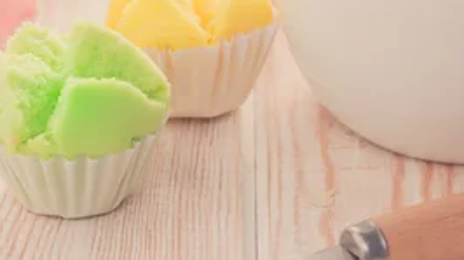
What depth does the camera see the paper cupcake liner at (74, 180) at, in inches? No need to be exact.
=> 20 inches.
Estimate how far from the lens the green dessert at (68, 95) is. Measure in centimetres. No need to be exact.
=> 50 centimetres.
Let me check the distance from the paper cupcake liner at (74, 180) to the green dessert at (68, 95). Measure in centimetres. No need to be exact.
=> 2 centimetres.
